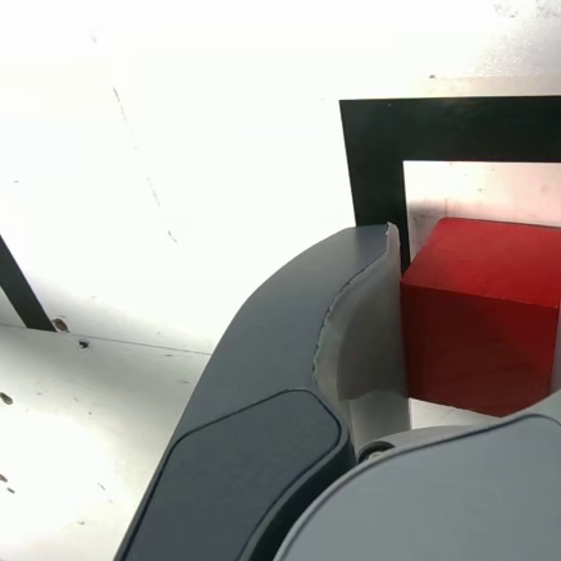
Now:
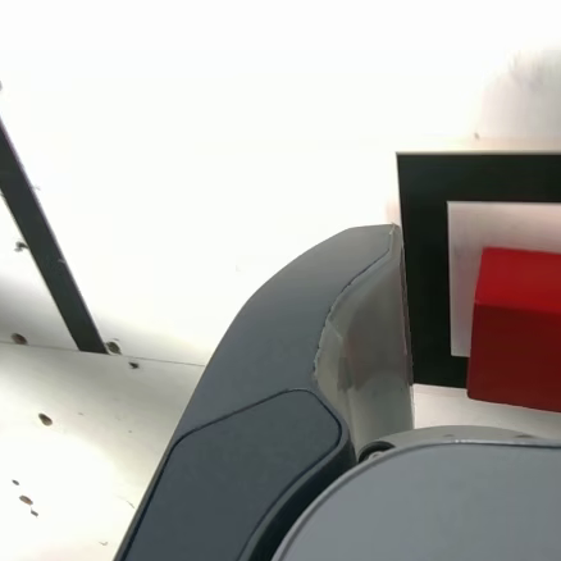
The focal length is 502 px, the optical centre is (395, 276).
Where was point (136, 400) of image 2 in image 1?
[91, 381]
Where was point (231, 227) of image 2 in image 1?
[164, 192]
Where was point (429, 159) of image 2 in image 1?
[377, 108]
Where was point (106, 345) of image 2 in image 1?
[53, 322]
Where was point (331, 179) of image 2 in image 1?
[267, 135]
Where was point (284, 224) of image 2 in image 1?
[221, 189]
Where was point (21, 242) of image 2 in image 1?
out of view
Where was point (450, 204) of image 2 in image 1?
[406, 164]
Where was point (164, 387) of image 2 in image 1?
[117, 368]
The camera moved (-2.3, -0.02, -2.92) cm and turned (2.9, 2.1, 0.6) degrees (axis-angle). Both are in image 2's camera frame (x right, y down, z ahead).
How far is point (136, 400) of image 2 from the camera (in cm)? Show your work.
Match in image 1: (91, 381)
Lens distortion: small
Corrected for the turn = (91, 381) rotated by (-2.9, -2.1, -0.6) degrees = (63, 414)
Parallax in x = 63 - 136 = -73 px
Pixels from centre = 63 - 395 = -332 px
Depth = (focal length * move right - pixels from centre * move ahead) / parallax = (502 * (-2.3) - (-332) * (-2.92)) / (-73) = (-1154.6 - 969.44) / (-73) = -2124.04 / (-73) = 29.1 cm
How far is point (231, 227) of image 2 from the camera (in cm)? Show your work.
Match in image 1: (164, 192)
Lens distortion: small
Corrected for the turn = (164, 192) rotated by (-2.9, -2.1, -0.6) degrees = (142, 219)
Parallax in x = 142 - 231 = -89 px
Pixels from centre = 142 - 395 = -253 px
Depth = (focal length * move right - pixels from centre * move ahead) / parallax = (502 * (-2.3) - (-253) * (-2.92)) / (-89) = (-1154.6 - 738.76) / (-89) = -1893.36 / (-89) = 21.3 cm
